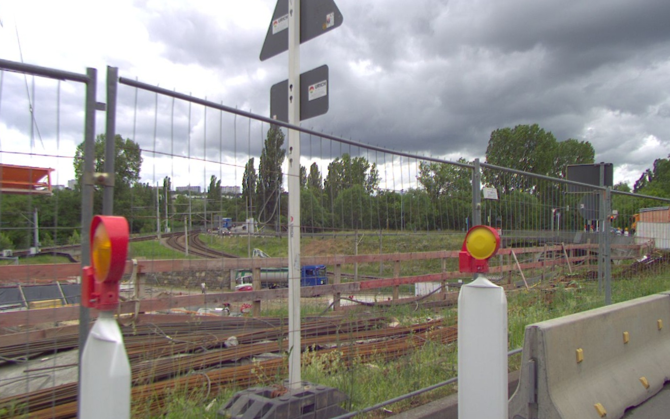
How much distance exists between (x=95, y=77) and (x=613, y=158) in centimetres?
1153

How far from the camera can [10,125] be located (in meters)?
1.86

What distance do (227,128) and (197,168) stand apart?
321 mm

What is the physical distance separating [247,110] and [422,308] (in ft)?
22.9

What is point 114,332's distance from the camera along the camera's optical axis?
30.7 m

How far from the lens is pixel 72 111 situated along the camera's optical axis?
2017mm

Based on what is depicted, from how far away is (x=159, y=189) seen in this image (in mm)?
2354

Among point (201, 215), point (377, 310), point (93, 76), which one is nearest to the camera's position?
point (93, 76)

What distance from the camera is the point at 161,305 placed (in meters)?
6.37

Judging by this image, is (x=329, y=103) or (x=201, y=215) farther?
(x=329, y=103)

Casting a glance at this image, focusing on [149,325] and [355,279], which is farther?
[149,325]

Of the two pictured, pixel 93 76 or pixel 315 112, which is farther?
pixel 315 112

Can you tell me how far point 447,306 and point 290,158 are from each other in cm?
769

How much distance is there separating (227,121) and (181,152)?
340 mm

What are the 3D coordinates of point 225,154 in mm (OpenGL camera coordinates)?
(-583, 278, -2651)

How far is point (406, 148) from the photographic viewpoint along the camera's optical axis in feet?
13.3

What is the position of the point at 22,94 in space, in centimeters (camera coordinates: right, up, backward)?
(-117, 41, -183)

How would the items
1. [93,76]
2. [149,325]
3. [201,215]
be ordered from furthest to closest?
[149,325]
[201,215]
[93,76]

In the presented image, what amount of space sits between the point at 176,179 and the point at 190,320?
4001 cm

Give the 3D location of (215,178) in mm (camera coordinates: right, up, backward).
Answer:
(-612, 153, -2540)

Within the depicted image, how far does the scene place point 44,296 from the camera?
4533 cm

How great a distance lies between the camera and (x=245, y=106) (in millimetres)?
2714

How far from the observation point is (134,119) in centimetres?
234
